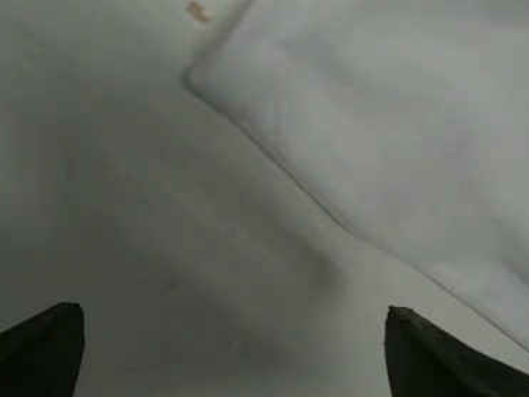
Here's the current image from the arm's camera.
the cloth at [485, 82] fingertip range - 9.6 cm
